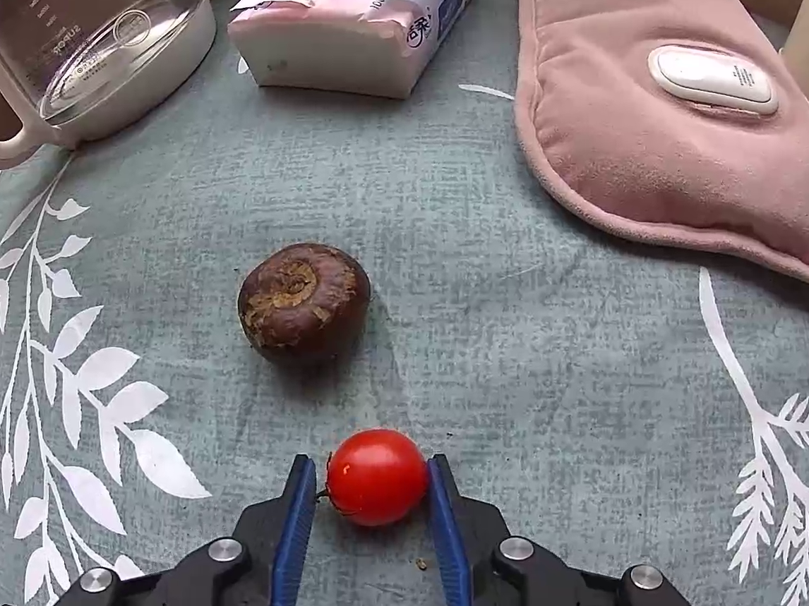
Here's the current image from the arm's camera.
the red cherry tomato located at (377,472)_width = 3 centimeters
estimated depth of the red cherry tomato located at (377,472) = 11 centimeters
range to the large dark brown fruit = 13 centimeters
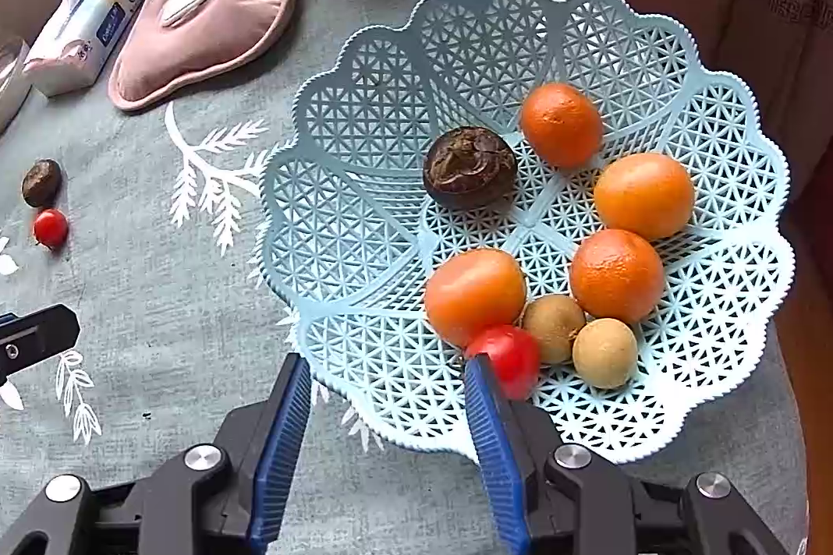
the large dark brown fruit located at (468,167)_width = 4 centimeters
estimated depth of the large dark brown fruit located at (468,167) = 21 centimeters
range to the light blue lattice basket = 22 centimeters
